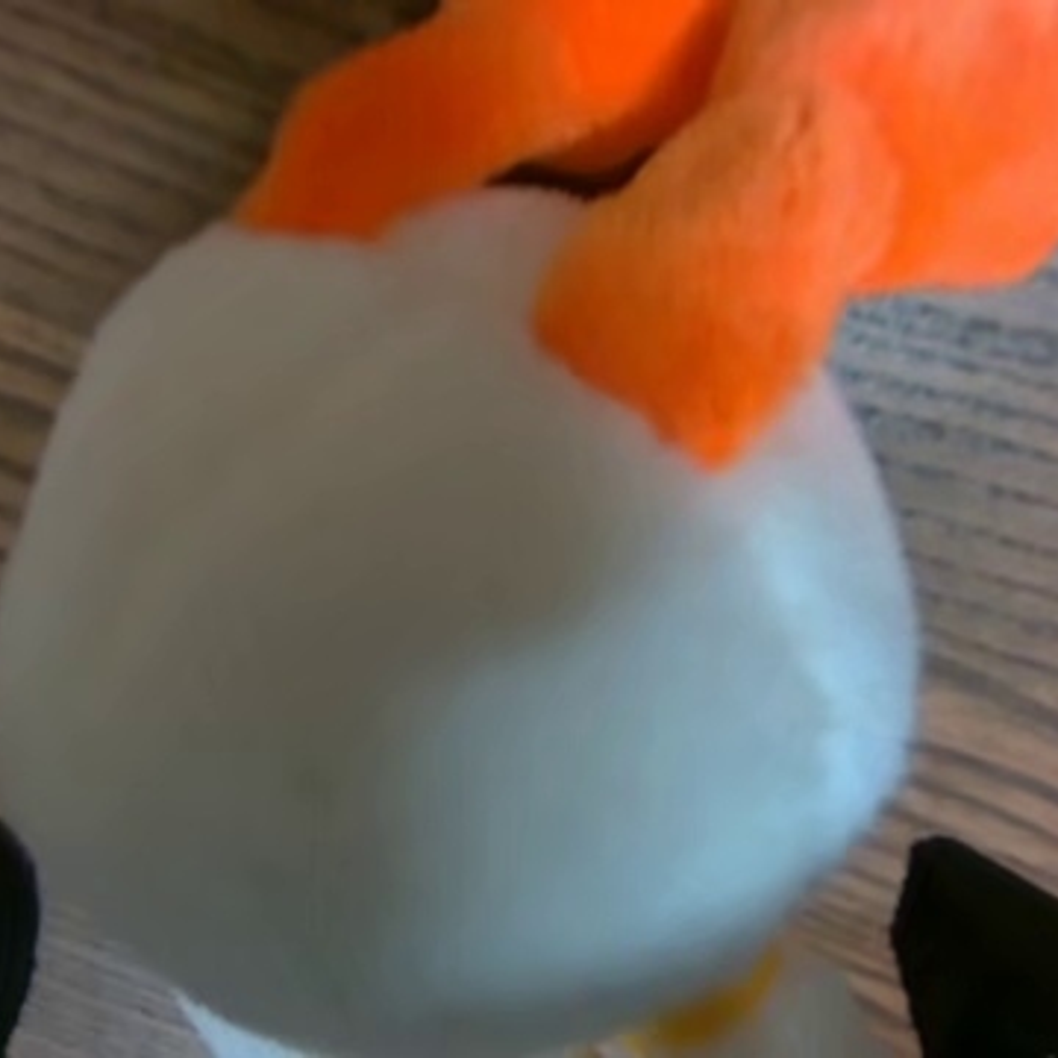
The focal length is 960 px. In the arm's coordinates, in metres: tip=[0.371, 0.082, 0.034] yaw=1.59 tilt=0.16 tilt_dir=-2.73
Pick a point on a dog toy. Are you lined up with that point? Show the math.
Dog toy: at (454, 650)
Going straight down, the gripper lands at: (488, 683)
Error right in the image ≈ 0.000 m
Error up in the image ≈ 0.033 m
Image right, in the arm's axes = (cos(yaw), sin(yaw)) = (cos(1.59), sin(1.59)) = (-0.019, 1.000)
Image up, in the arm's axes = (-sin(yaw), cos(yaw)) = (-1.000, -0.019)
Move = error right × image right + error up × image up = 0.000 × (-0.019, 1.000) + 0.033 × (-1.000, -0.019) = (-0.033, -0.001) m
New position = tip + move = (0.371, 0.082) + (-0.033, -0.001) = (0.338, 0.081) m
Distance to move = √((-0.033)² + (-0.001)²) = 0.033 m
Lined up (within 0.02 m)? 0.033 ≥ 0.02, so no
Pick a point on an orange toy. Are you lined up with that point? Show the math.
Orange toy: at (871, 136)
Going straight down, the gripper lands at: (488, 683)
Error right in the image ≈ 0.028 m
Error up in the image ≈ 0.067 m
Image right, in the arm's axes = (cos(yaw), sin(yaw)) = (cos(1.59), sin(1.59)) = (-0.019, 1.000)
Image up, in the arm's axes = (-sin(yaw), cos(yaw)) = (-1.000, -0.019)
Move = error right × image right + error up × image up = 0.028 × (-0.019, 1.000) + 0.067 × (-1.000, -0.019) = (-0.068, 0.027) m
New position = tip + move = (0.371, 0.082) + (-0.068, 0.027) = (0.303, 0.109) m
Distance to move = √((-0.068)² + 0.027²) = 0.073 m
Lined up (within 0.02 m)? 0.073 ≥ 0.02, so no
